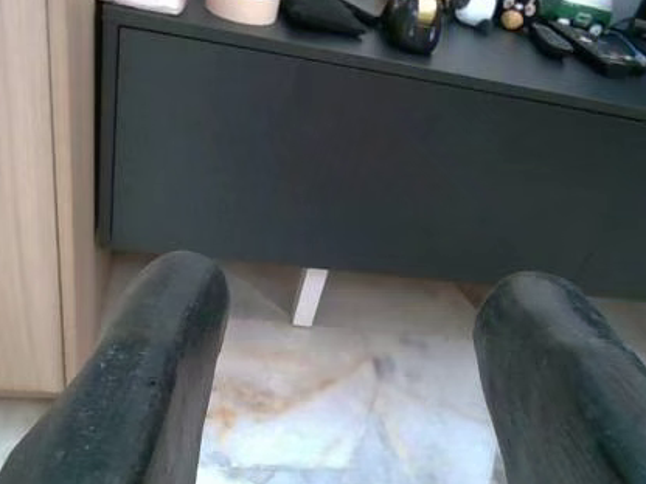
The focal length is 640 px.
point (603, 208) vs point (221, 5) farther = point (603, 208)
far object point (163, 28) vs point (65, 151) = point (163, 28)
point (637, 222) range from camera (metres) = 0.994
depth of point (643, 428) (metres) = 0.063
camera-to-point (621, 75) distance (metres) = 0.978
